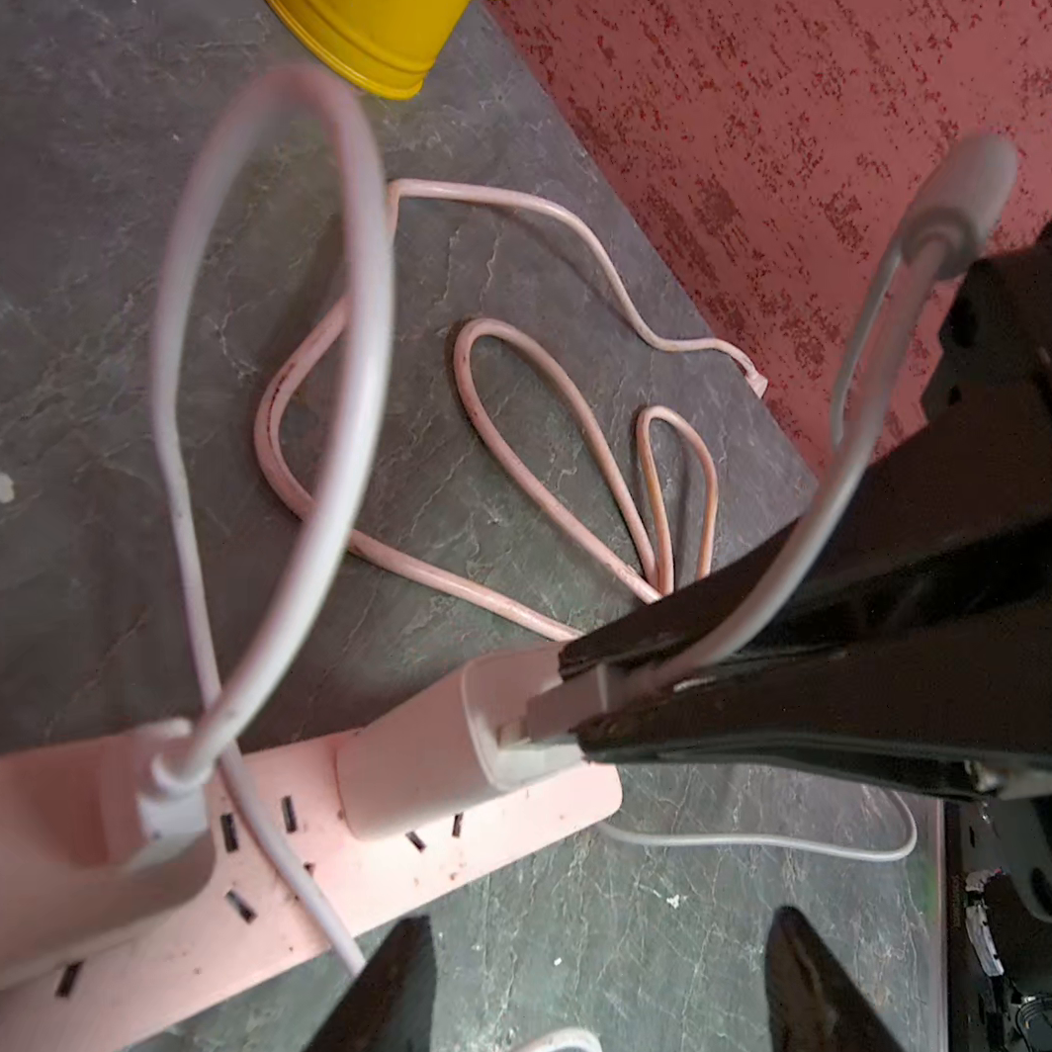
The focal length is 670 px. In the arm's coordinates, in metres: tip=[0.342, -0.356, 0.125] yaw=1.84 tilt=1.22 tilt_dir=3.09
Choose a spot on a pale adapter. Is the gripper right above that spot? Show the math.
Pale adapter: at (422, 772)
Going straight down, the gripper lands at: (294, 1003)
Offset right in the picture ≈ -0.007 m (measured in the arm's xy plane; from this camera angle, the point appears right of the landing spot)
Offset up in the picture ≈ 0.035 m
Picture right, in the arm's axes = (cos(yaw), sin(yaw)) = (cos(1.84), sin(1.84)) = (-0.266, 0.964)
Picture up, in the arm's axes = (-sin(yaw), cos(yaw)) = (-0.964, -0.266)
Move = offset right × picture right + offset up × picture up = -0.007 × (-0.266, 0.964) + 0.035 × (-0.964, -0.266) = (-0.032, -0.016) m
Goal = tip + move = (0.342, -0.356) + (-0.032, -0.016) = (0.310, -0.372) m
Length of the move = √((-0.032)² + (-0.016)²) = 0.036 m
Lined up (within 0.02 m)? 0.036 ≥ 0.02, so no
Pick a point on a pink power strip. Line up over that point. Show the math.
Pink power strip: at (509, 852)
Going straight down, the gripper lands at: (294, 1003)
Offset right in the picture ≈ 0.042 m
Offset up in the picture ≈ 0.035 m
Picture right, in the arm's axes = (cos(yaw), sin(yaw)) = (cos(1.84), sin(1.84)) = (-0.266, 0.964)
Picture up, in the arm's axes = (-sin(yaw), cos(yaw)) = (-0.964, -0.266)
Move = offset right × picture right + offset up × picture up = 0.042 × (-0.266, 0.964) + 0.035 × (-0.964, -0.266) = (-0.045, 0.031) m
Goal = tip + move = (0.342, -0.356) + (-0.045, 0.031) = (0.297, -0.325) m
Length of the move = √((-0.045)² + 0.031²) = 0.055 m
Lined up before the move (within 0.02 m)? 0.055 ≥ 0.02, so no
